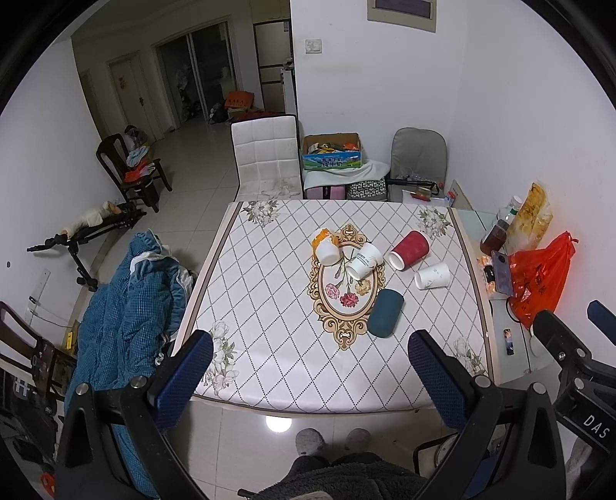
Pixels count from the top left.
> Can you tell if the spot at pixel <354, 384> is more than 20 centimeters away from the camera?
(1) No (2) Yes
(2)
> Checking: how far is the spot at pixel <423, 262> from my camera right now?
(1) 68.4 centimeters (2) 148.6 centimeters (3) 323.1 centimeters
(1)
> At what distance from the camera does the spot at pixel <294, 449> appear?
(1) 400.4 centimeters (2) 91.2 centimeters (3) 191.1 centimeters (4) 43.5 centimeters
(2)
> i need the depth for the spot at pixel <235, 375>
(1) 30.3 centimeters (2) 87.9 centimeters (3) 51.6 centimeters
(3)
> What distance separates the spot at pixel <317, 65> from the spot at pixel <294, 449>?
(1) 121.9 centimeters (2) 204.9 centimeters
(2)
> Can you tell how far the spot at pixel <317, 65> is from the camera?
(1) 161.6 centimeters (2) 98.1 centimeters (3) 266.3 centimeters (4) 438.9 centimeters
(2)
